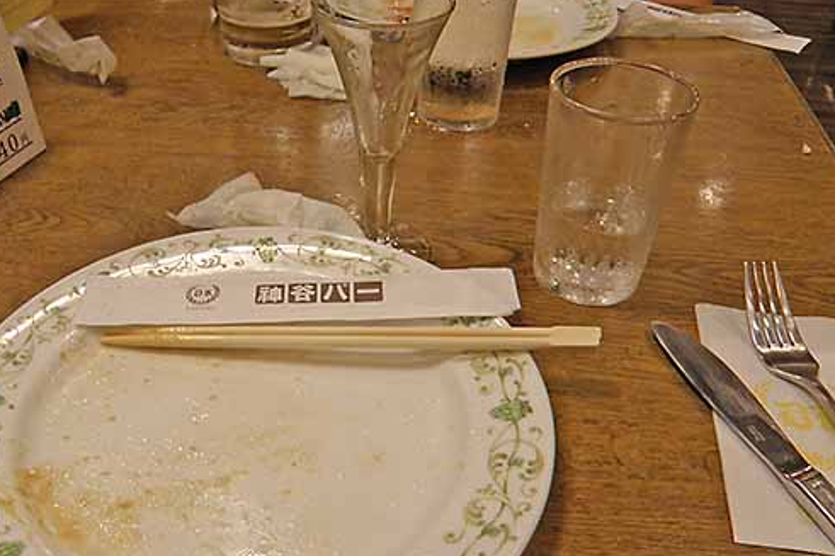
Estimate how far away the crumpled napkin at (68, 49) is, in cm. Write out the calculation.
Edges: (17, 31), (115, 70)
Actual size: about 8.3 cm
Apparent size = sqrt((115 - 17)^2 + (70 - 31)^2) = 105 px
Focal length: about 820 px
Distance from the camera = focal length * actual size / apparent size = 820 * 8.3 / 105 = 64.8 cm
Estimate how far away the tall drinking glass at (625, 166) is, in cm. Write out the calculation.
Edges: (633, 60), (557, 296)
Actual size: about 12.3 cm
Apparent size = sqrt((633 - 557)^2 + (296 - 60)^2) = 248 px
Distance from the camera = focal length * actual size / apparent size = 820 * 12.3 / 248 = 40.7 cm
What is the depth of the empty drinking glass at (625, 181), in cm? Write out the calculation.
Edges: (636, 61), (559, 297)
Actual size: about 12.3 cm
Apparent size = sqrt((636 - 559)^2 + (297 - 61)^2) = 248 px
Distance from the camera = focal length * actual size / apparent size = 820 * 12.3 / 248 = 40.7 cm
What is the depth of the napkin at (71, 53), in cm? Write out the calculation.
Edges: (17, 31), (115, 70)
Actual size: about 8.3 cm
Apparent size = sqrt((115 - 17)^2 + (70 - 31)^2) = 105 px
Distance from the camera = focal length * actual size / apparent size = 820 * 8.3 / 105 = 64.8 cm
